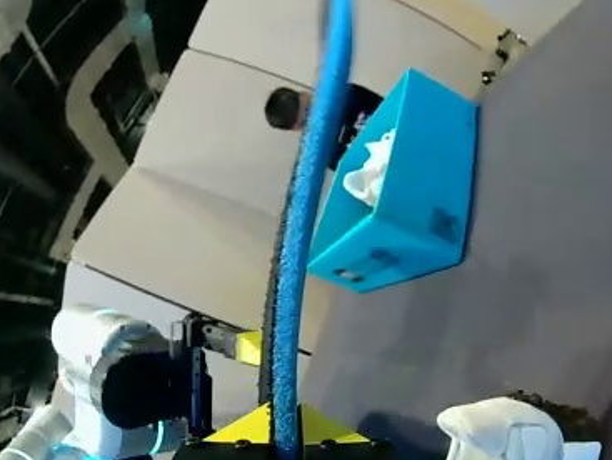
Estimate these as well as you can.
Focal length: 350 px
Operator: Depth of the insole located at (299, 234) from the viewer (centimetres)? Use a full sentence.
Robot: The camera depth at the insole located at (299, 234) is 9 cm.
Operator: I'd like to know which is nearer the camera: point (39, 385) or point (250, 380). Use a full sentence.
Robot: Between point (39, 385) and point (250, 380), the one that comes first in depth is point (250, 380).
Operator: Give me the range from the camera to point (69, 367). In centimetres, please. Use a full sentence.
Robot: Relative to the camera, point (69, 367) sits at a depth of 34 cm.
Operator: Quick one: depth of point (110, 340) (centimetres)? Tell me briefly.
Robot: The photo places point (110, 340) at a depth of 31 cm.
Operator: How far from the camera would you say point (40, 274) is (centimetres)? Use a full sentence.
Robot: In this image, the depth of point (40, 274) is roughly 440 cm.
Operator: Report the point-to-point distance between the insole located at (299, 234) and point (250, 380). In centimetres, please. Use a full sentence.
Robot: The segment joining the insole located at (299, 234) and point (250, 380) has a length of 172 cm.
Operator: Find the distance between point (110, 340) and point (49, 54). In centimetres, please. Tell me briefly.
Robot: Point (110, 340) and point (49, 54) are 475 cm apart.
